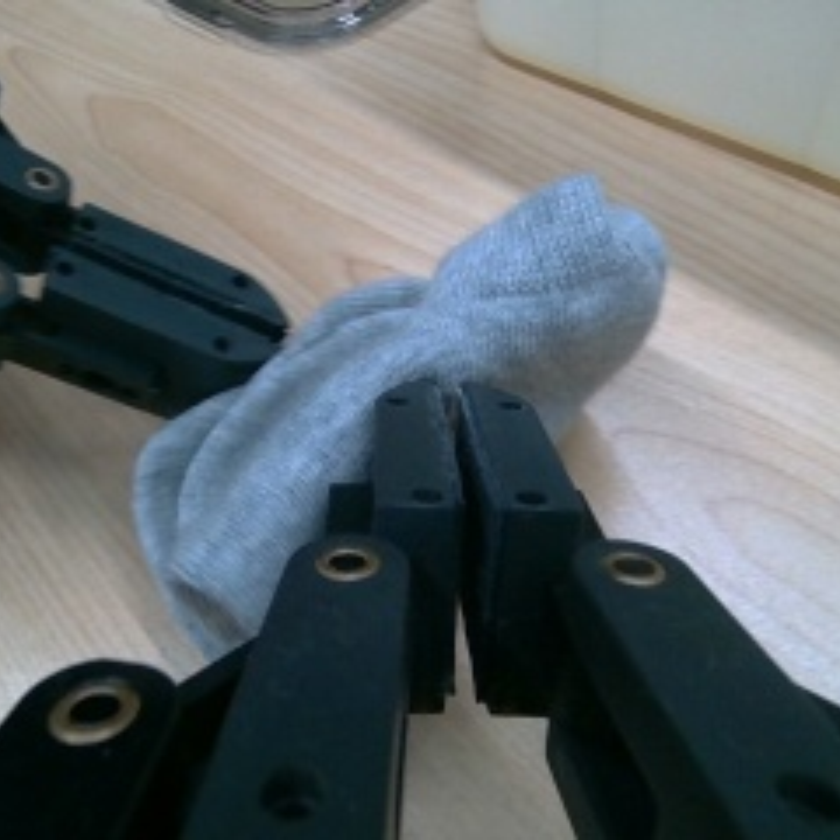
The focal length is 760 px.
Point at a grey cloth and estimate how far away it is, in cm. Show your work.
Pixel: (526, 323)
Edges: (149, 562), (651, 230)
Span in the image = √((651 - 149)² + (562 - 230)²) = 602 px
Actual span ≈ 8.0 cm
Distance from the camera = focal length × actual span / span in the image = 760 × 8.0 / 602 = 10.1 cm
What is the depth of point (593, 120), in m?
0.20
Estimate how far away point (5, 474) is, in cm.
15.8
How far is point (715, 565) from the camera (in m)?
0.12
